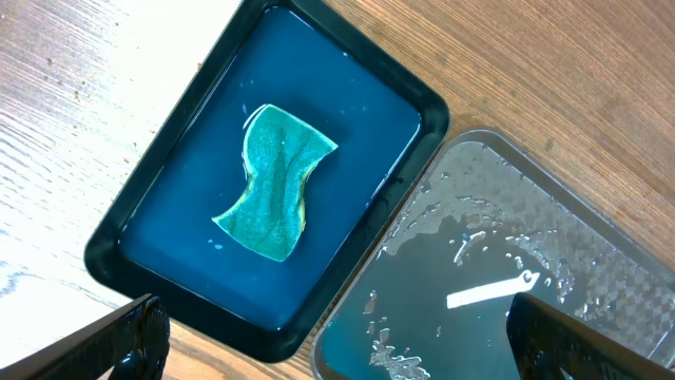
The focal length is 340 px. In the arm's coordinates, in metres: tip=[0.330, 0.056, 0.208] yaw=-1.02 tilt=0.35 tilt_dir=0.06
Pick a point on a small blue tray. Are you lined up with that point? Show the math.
Small blue tray: pixel (138, 263)
Spot straight below the gripper: (297, 198)
Error right in the image ≈ -0.136 m
Error up in the image ≈ -0.059 m
Image right, in the arm's axes = (cos(yaw), sin(yaw)) = (cos(-1.02), sin(-1.02)) = (0.523, -0.852)
Image up, in the arm's axes = (-sin(yaw), cos(yaw)) = (0.852, 0.523)
Move = error right × image right + error up × image up = -0.136 × (0.523, -0.852) + (-0.059) × (0.852, 0.523) = (-0.121, 0.085) m
Target = tip + move = (0.330, 0.056) + (-0.121, 0.085) = (0.209, 0.141) m
Distance to move = √((-0.121)² + 0.085²) = 0.148 m
Lined up (within 0.02 m)? 0.148 ≥ 0.02, so no
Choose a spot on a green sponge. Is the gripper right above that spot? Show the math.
Green sponge: pixel (276, 181)
Spot straight below the gripper: (297, 198)
Error right in the image ≈ -0.017 m
Error up in the image ≈ 0.015 m
Image right, in the arm's axes = (cos(yaw), sin(yaw)) = (cos(-1.02), sin(-1.02)) = (0.523, -0.852)
Image up, in the arm's axes = (-sin(yaw), cos(yaw)) = (0.852, 0.523)
Move = error right × image right + error up × image up = -0.017 × (0.523, -0.852) + 0.015 × (0.852, 0.523) = (0.004, 0.022) m
Target = tip + move = (0.330, 0.056) + (0.004, 0.022) = (0.334, 0.078) m
Distance to move = √(0.004² + 0.022²) = 0.022 m
Lined up (within 0.02 m)? 0.022 ≥ 0.02, so no
